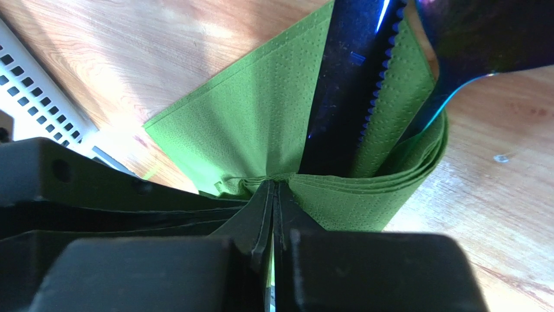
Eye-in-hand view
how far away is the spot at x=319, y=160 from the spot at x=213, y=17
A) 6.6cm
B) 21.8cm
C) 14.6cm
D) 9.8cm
A)
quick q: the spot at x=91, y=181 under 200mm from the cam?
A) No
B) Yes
B)
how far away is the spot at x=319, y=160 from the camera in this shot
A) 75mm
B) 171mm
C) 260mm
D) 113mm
D)
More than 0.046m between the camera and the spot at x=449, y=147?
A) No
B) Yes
B)
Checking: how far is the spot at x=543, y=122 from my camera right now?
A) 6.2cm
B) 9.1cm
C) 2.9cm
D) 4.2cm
A)
